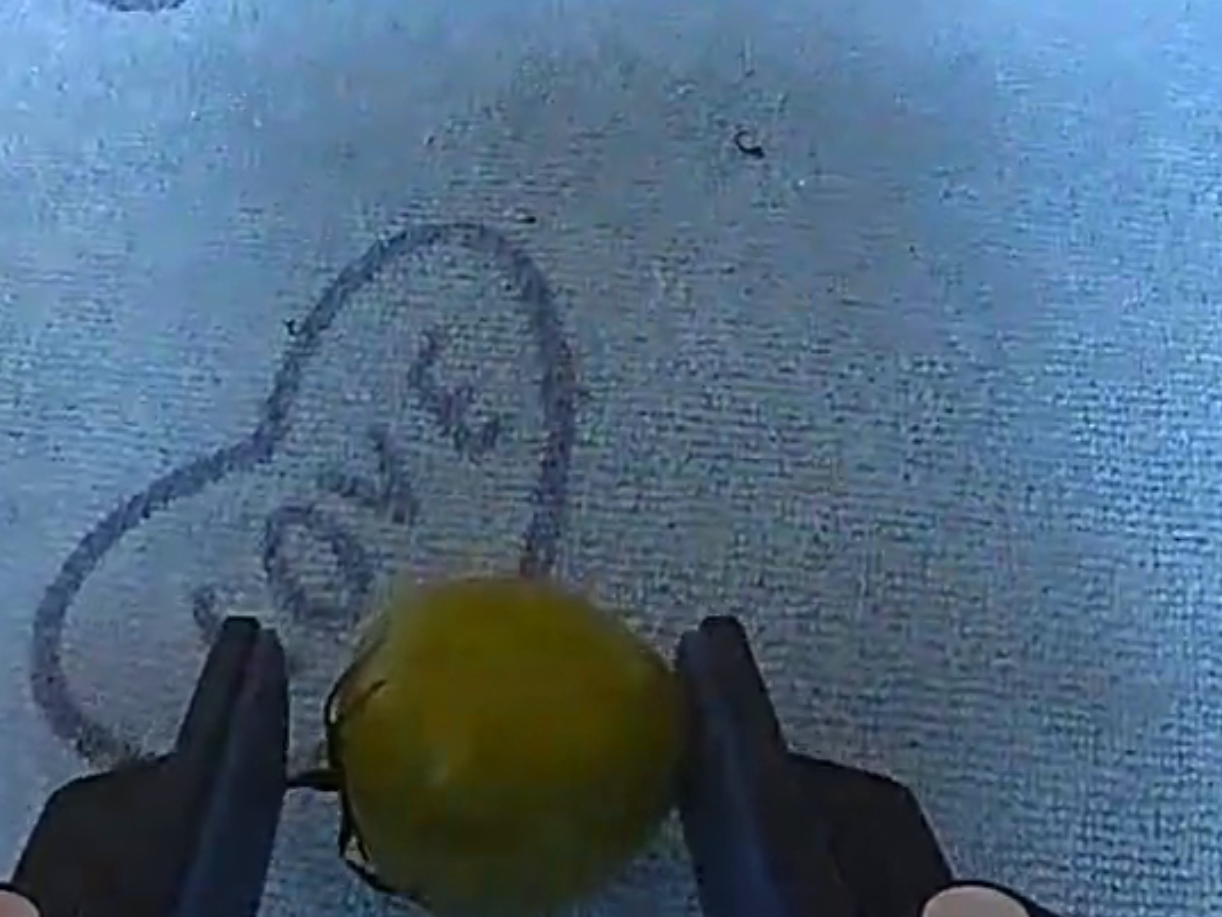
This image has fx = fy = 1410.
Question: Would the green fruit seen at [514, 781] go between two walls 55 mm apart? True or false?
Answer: true

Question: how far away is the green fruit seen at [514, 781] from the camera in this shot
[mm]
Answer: Estimated at 105 mm.

